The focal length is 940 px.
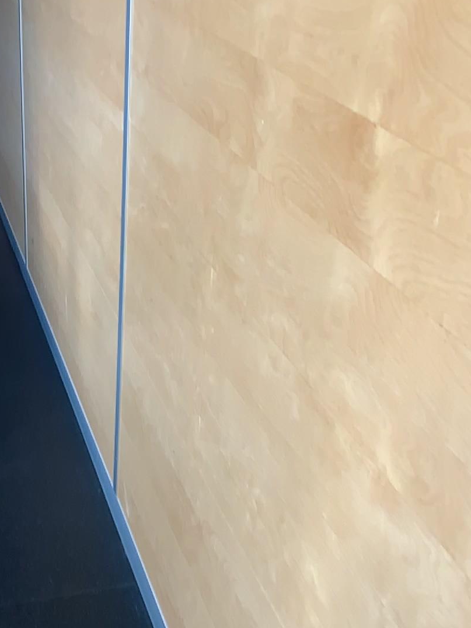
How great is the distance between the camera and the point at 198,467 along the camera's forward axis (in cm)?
169

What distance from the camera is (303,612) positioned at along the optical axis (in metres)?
1.27

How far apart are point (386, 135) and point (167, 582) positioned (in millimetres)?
1251

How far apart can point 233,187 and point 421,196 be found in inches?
21.6

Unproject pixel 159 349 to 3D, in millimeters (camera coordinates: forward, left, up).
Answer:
(1915, 157, -74)

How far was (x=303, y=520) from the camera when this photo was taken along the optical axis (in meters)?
1.26

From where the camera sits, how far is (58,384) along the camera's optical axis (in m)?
3.08

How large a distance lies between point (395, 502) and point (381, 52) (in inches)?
18.7

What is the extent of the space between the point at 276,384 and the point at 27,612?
112 cm

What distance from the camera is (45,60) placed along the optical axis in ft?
10.1

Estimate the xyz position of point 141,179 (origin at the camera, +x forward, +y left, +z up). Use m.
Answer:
(1.98, 0.20, 0.28)

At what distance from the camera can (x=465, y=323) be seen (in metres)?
0.86

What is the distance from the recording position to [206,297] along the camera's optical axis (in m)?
1.59

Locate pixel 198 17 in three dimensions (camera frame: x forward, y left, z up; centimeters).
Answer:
(155, 6, 48)

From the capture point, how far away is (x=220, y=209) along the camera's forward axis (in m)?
1.50

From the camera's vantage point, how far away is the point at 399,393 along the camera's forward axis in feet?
3.24
